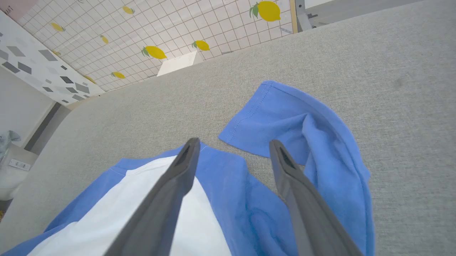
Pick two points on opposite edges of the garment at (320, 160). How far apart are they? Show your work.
Actual size: about 16.1 cm
Edges: (248, 102), (371, 201)
Apparent size = sqrt((371 - 248)^2 + (201 - 102)^2) = 158 px
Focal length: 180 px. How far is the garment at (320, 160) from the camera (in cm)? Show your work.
Depth = focal length * actual size / apparent size = 180 * 16.1 / 158 = 18.3 cm
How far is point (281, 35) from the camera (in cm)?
77.0
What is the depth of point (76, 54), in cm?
94.5
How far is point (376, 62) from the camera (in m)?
0.21
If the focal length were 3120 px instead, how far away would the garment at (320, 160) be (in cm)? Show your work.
Depth = focal length * actual size / apparent size = 3120 * 16.1 / 158 = 317.9 cm
